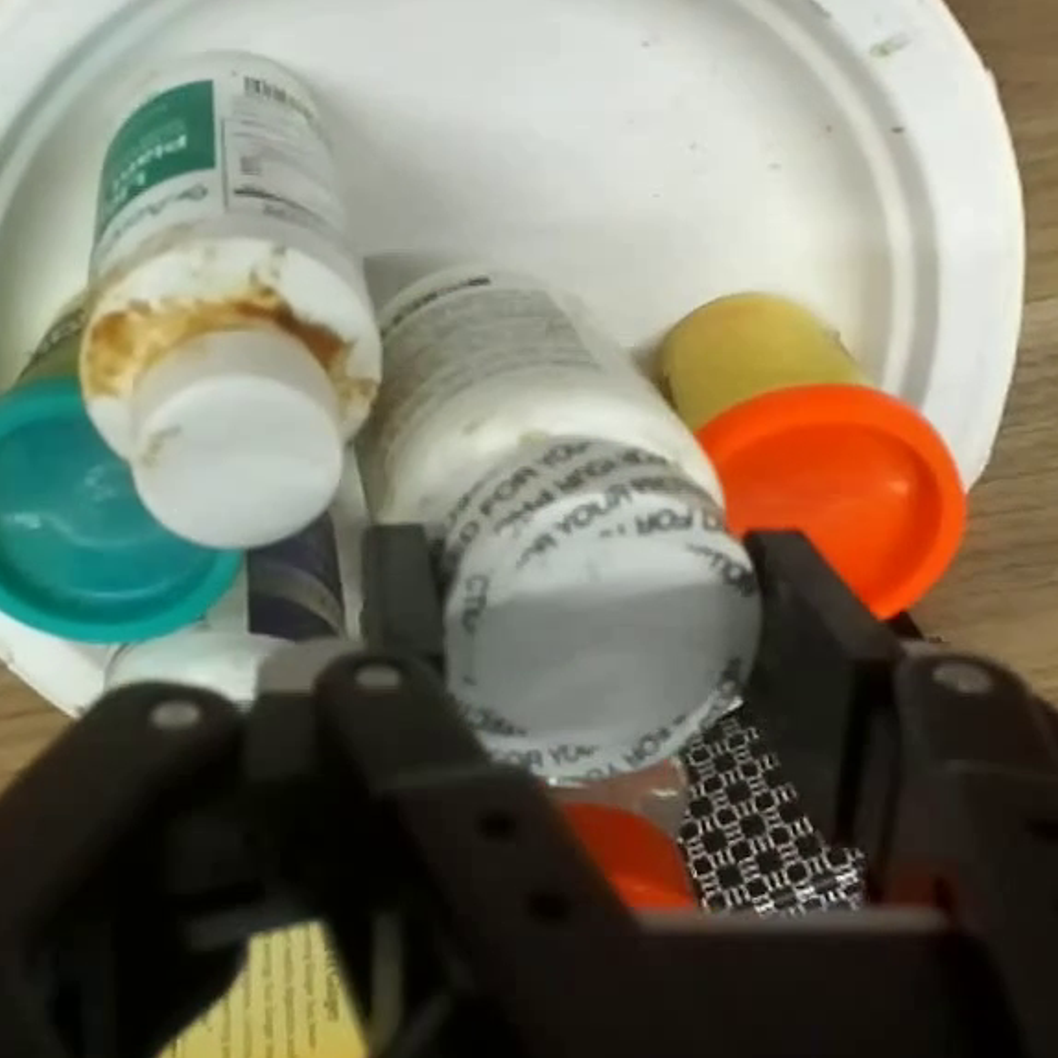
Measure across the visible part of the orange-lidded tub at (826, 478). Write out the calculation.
True span ≈ 6.7 cm
Opposite edges: (675, 327), (940, 577)
Span in the image = sqrt((940 - 675)^2 + (577 - 327)^2) = 364 px
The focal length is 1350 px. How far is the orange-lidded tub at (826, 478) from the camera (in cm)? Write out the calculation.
Distance = focal length * true span / span in the image = 1350 * 6.7 / 364 = 24.8 cm
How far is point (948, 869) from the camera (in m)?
0.098
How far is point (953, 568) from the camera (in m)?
0.315
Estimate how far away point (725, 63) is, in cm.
24.1
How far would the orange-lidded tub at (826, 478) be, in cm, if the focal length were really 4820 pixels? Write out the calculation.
Distance = focal length * true span / span in the image = 4820 * 6.7 / 364 = 88.7 cm
